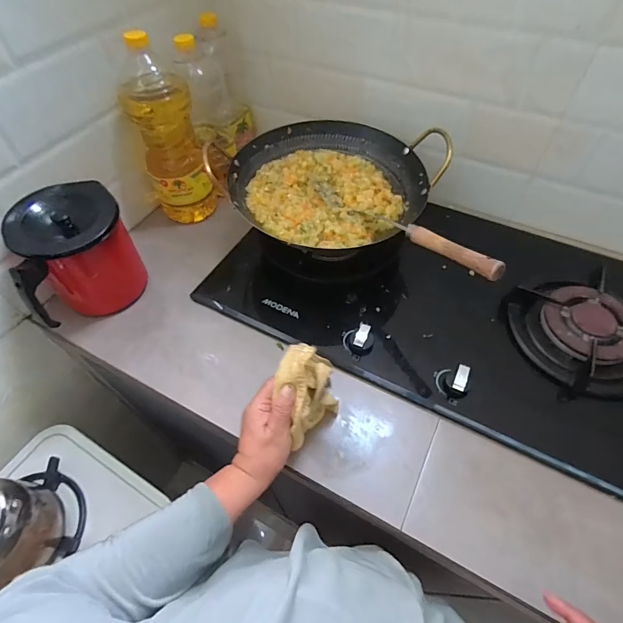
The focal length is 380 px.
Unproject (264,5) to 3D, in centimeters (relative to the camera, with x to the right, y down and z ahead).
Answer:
(-8.3, -54.6, 67.5)

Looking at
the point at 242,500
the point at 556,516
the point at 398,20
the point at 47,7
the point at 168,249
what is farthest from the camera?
the point at 168,249

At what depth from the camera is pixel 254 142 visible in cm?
64.8

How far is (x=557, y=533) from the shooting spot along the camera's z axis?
0.42 metres

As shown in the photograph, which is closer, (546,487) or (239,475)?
(239,475)

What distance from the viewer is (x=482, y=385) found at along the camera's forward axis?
57.8 cm

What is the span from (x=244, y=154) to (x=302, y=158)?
10.0 cm

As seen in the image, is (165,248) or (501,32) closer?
(501,32)

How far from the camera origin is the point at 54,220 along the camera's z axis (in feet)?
1.72

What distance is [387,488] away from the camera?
0.46 meters

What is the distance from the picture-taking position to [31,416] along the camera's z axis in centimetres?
67.7

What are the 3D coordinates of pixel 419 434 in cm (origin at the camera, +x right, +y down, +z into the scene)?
(14.3, 16.2, 49.8)

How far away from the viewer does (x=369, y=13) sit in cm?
61.0

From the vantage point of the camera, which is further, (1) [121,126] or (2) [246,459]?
(1) [121,126]

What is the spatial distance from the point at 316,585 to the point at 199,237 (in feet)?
2.02

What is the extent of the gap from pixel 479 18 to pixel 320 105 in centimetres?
29.8

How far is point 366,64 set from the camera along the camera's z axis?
655mm

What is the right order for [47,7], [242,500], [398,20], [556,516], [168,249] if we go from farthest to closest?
[168,249] → [398,20] → [47,7] → [556,516] → [242,500]

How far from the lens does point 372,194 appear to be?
0.61 m

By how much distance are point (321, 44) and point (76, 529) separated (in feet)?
2.98

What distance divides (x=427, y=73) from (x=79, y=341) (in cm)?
68.7

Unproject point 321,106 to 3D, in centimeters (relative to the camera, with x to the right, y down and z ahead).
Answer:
(1.9, -39.9, 73.7)

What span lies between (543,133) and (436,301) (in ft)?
1.03
